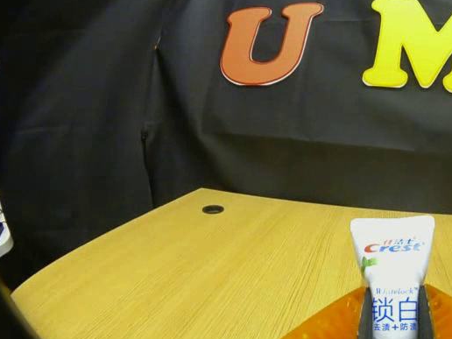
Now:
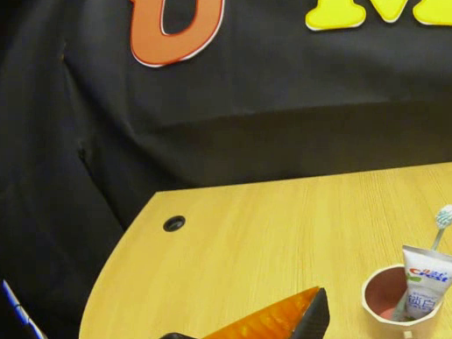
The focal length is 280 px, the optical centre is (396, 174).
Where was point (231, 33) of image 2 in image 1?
[305, 73]
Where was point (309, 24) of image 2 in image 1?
[365, 80]
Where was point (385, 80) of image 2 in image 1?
[415, 133]
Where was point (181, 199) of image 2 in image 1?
[222, 196]
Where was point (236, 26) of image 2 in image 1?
[309, 69]
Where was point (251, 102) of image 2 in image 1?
[307, 132]
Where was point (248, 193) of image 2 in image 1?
[283, 204]
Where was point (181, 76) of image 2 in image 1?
[256, 97]
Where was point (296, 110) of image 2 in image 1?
[341, 146]
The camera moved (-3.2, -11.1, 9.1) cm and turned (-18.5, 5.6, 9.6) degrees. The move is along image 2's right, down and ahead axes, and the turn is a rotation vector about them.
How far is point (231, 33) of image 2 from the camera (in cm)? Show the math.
In image 1: (305, 73)
Lens distortion: too large to triangulate
Depth ≈ 38.9 cm
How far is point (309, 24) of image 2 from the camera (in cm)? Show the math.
In image 1: (365, 80)
Lens distortion: too large to triangulate
Depth ≈ 41.1 cm
